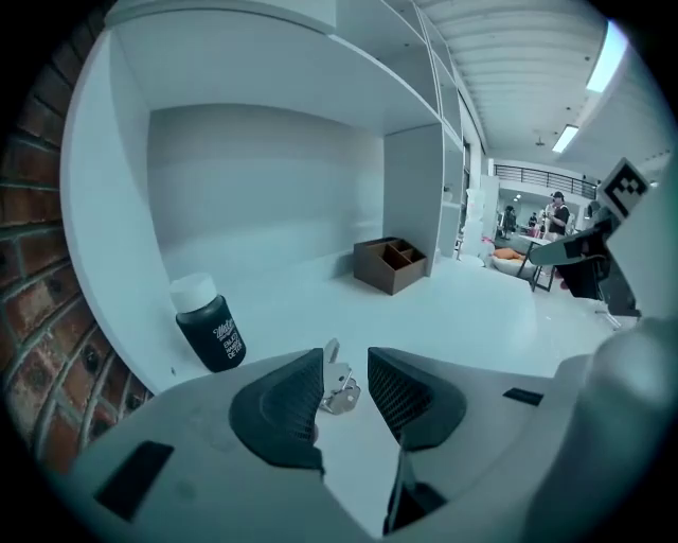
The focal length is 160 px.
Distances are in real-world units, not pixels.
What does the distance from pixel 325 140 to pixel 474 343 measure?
704 mm

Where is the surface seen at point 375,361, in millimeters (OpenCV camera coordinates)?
(22, 59, 95)

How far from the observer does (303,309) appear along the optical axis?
36.7 centimetres

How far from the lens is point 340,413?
0.534 ft

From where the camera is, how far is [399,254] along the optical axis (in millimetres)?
467

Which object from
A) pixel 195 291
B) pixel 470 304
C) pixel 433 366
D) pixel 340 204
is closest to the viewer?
pixel 433 366

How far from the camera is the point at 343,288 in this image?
452 millimetres

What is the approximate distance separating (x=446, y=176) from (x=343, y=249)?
1.824ft

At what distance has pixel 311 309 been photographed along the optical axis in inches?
14.54

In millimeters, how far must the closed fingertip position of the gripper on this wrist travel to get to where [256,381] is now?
68

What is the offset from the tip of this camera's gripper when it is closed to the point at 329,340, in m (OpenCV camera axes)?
(-0.030, 0.073, 0.163)

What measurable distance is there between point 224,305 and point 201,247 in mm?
258

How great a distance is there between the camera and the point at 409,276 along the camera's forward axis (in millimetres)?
444

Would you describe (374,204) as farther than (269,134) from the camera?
Yes

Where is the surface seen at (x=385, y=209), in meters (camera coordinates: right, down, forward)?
(0.163, -0.233, 0.575)

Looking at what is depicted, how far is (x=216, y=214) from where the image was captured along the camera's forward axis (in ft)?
1.11

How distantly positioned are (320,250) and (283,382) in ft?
1.77

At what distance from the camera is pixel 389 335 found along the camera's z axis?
0.29 m

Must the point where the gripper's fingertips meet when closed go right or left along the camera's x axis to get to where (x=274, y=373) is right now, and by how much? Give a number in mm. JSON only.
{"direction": "left", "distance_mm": 42}

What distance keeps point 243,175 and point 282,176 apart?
11.4cm

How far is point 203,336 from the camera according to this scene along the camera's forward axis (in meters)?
0.17

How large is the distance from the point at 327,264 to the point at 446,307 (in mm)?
355

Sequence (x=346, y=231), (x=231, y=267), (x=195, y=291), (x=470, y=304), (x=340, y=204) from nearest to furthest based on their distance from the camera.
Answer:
(x=195, y=291) < (x=470, y=304) < (x=231, y=267) < (x=340, y=204) < (x=346, y=231)

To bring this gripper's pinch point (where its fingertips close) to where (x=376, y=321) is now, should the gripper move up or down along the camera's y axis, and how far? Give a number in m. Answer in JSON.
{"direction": "down", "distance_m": 0.054}

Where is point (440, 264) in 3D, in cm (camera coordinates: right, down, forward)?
(40.4, -2.6, 60.1)

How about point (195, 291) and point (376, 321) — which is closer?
point (195, 291)

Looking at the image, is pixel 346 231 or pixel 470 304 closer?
pixel 470 304
